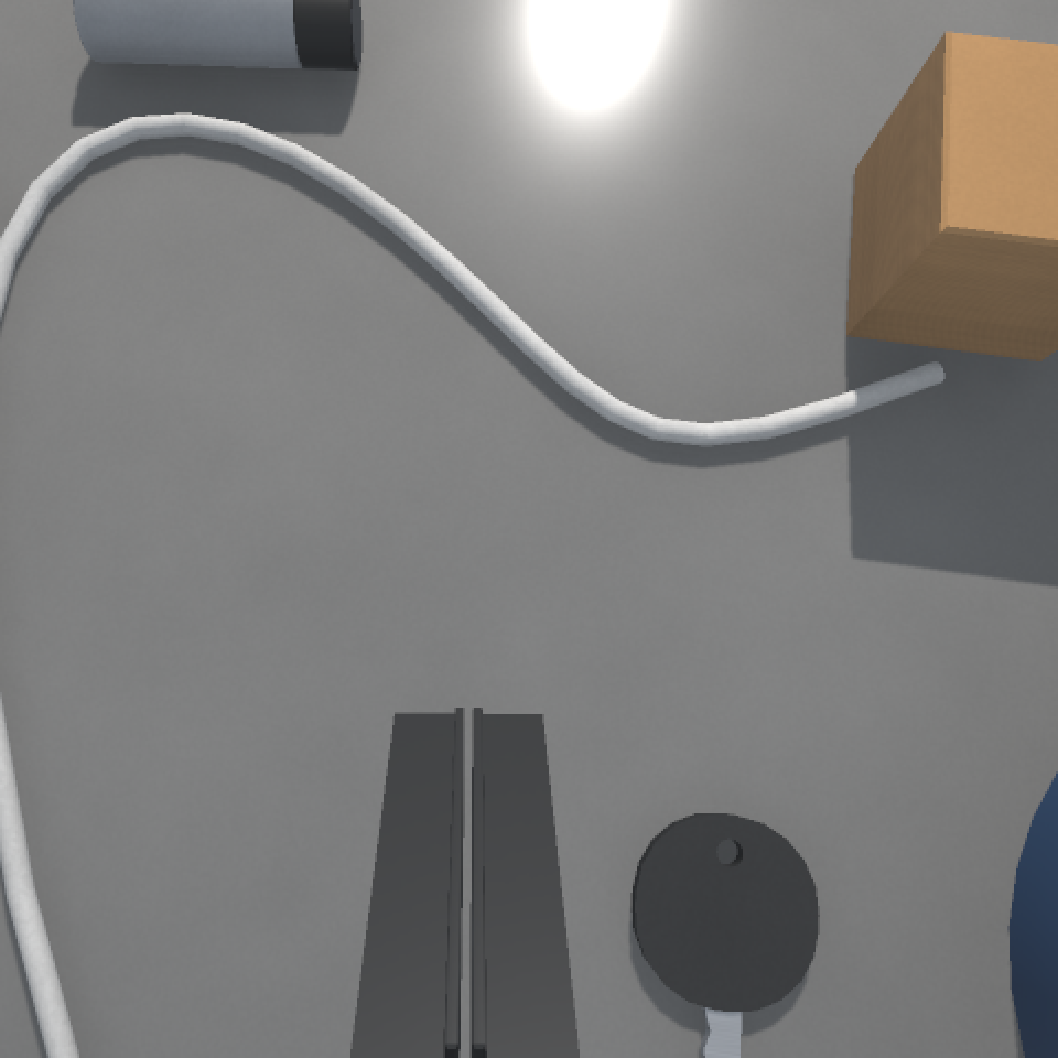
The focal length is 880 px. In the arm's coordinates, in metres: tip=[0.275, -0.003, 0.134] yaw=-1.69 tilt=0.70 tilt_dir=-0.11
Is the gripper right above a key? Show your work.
Key: at (726, 920)
Where the gripper would land if it went straight down: (471, 759)
Offset right in the image ≈ 0.038 m
Offset up in the image ≈ -0.023 m
Image right, in the arm's axes = (cos(yaw), sin(yaw)) = (cos(-1.69), sin(-1.69)) = (-0.119, -0.993)
Image up, in the arm's axes = (-sin(yaw), cos(yaw)) = (0.993, -0.119)
Move = offset right * image right + offset up * image up = 0.038 * (-0.119, -0.993) + (-0.023) * (0.993, -0.119) = (-0.027, -0.035) m
Target = tip + move = (0.275, -0.003) + (-0.027, -0.035) = (0.248, -0.038) m
Distance to move = sqrt((-0.027)^2 + (-0.035)^2) = 0.044 m
Lined up (within 0.02 m)? 0.044 >= 0.02, so no
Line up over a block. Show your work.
Block: at (1017, 197)
Where the gripper would land if it went straight down: (471, 759)
Offset right in the image ≈ 0.076 m
Offset up in the image ≈ 0.079 m
Image right, in the arm's axes = (cos(yaw), sin(yaw)) = (cos(-1.69), sin(-1.69)) = (-0.119, -0.993)
Image up, in the arm's axes = (-sin(yaw), cos(yaw)) = (0.993, -0.119)
Move = offset right * image right + offset up * image up = 0.076 * (-0.119, -0.993) + 0.079 * (0.993, -0.119) = (0.069, -0.085) m
Target = tip + move = (0.275, -0.003) + (0.069, -0.085) = (0.344, -0.088) m
Distance to move = sqrt(0.069^2 + (-0.085)^2) = 0.109 m
Lined up before moving (within 0.02 m)? 0.109 >= 0.02, so no
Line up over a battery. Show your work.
Battery: at (223, 31)
Where the gripper would land if it went straight down: (471, 759)
Offset right in the image ≈ -0.046 m
Offset up in the image ≈ 0.126 m
Image right, in the arm's axes = (cos(yaw), sin(yaw)) = (cos(-1.69), sin(-1.69)) = (-0.119, -0.993)
Image up, in the arm's axes = (-sin(yaw), cos(yaw)) = (0.993, -0.119)
Move = offset right * image right + offset up * image up = -0.046 * (-0.119, -0.993) + 0.126 * (0.993, -0.119) = (0.131, 0.031) m
Target = tip + move = (0.275, -0.003) + (0.131, 0.031) = (0.406, 0.028) m
Distance to move = sqrt(0.131^2 + 0.031^2) = 0.135 m
Lined up before moving (within 0.02 m)? 0.135 >= 0.02, so no
